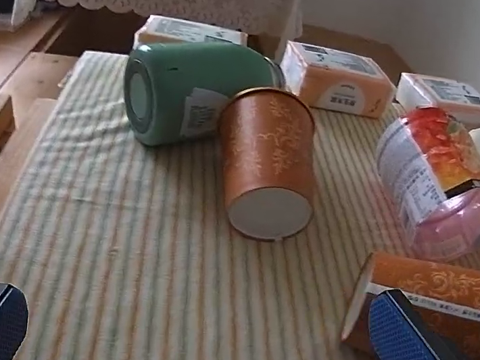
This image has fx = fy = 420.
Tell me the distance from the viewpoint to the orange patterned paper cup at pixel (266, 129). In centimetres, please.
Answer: Close to 26.7 cm.
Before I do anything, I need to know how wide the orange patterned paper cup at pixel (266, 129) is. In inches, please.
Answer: Somewhere near 2.3 in.
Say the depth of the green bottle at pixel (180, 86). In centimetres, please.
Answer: 29.1 cm from the camera.
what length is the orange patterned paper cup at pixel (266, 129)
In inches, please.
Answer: I make the orange patterned paper cup at pixel (266, 129) about 4.1 in.
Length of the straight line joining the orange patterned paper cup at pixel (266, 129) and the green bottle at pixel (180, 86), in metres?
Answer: Around 0.069 m.
